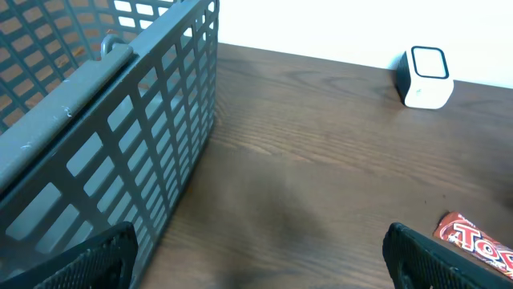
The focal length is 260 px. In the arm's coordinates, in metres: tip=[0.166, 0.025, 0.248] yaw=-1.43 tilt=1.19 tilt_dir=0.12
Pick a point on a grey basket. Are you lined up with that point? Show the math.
Grey basket: pixel (100, 149)
Spot straight below the gripper: below the picture
Offset right in the picture ≈ -0.091 m
Offset up in the picture ≈ 0.061 m
Picture right, in the arm's axes = (cos(yaw), sin(yaw)) = (cos(-1.43), sin(-1.43)) = (0.140, -0.990)
Picture up, in the arm's axes = (-sin(yaw), cos(yaw)) = (0.990, 0.140)
Move = offset right × picture right + offset up × picture up = -0.091 × (0.140, -0.990) + 0.061 × (0.990, 0.140) = (0.048, 0.099) m
Goal = tip + move = (0.166, 0.025) + (0.048, 0.099) = (0.214, 0.124) m
Distance to move = √(0.048² + 0.099²) = 0.110 m
Lined up (within 0.02 m)? 0.110 ≥ 0.02, so no
